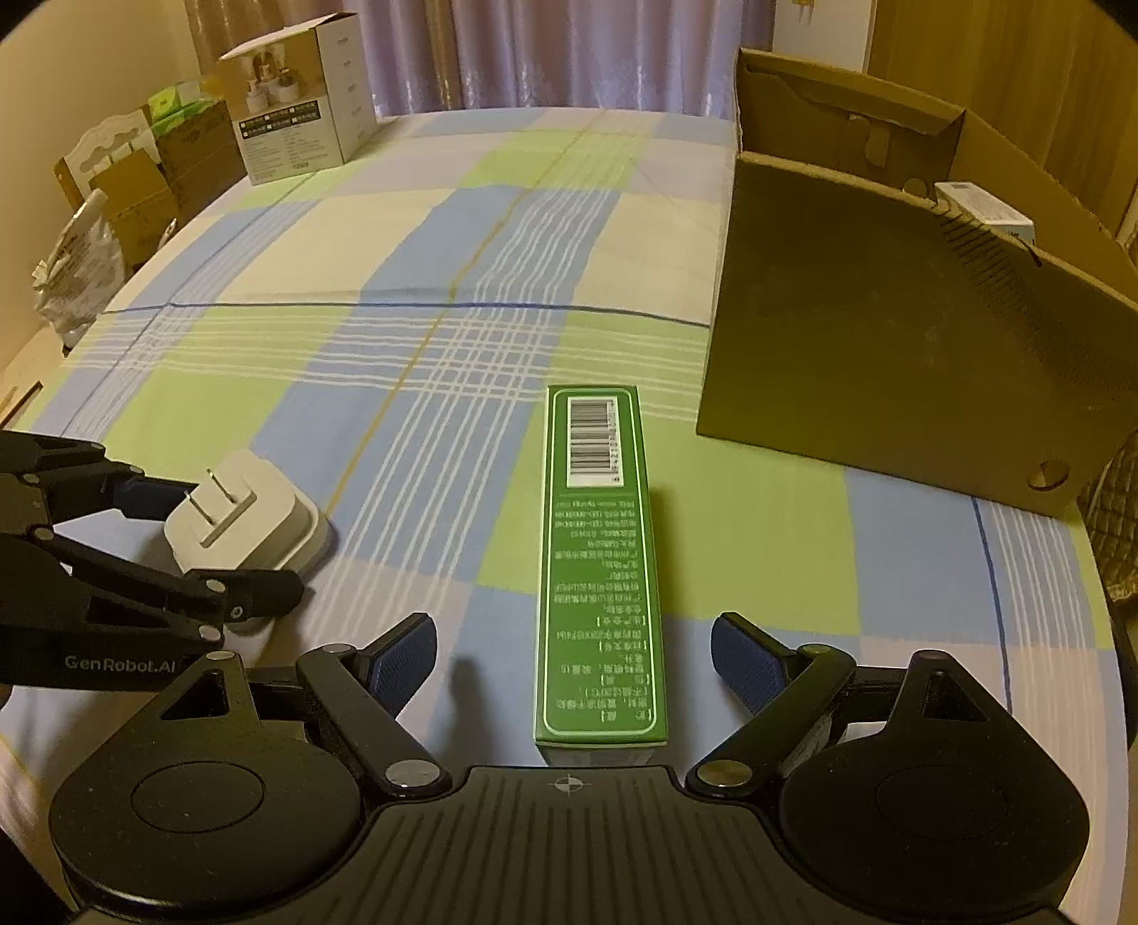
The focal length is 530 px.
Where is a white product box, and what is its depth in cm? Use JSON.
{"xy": [299, 107], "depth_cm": 41.0}
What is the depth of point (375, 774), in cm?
5.6
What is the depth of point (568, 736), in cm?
9.7
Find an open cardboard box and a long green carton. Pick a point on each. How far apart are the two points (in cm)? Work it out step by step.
Open cardboard box: at (890, 342), depth ≈ 16.2 cm
Long green carton: at (602, 570), depth ≈ 12.0 cm
Gap across the image ≈ 13.0 cm
Depth gap = 16.2 - 12.0 = 4.2 cm
Distance = √(gap across the image² + depth gap²) = √(13.0² + 4.2²) = 13.7 cm
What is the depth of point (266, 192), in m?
0.462
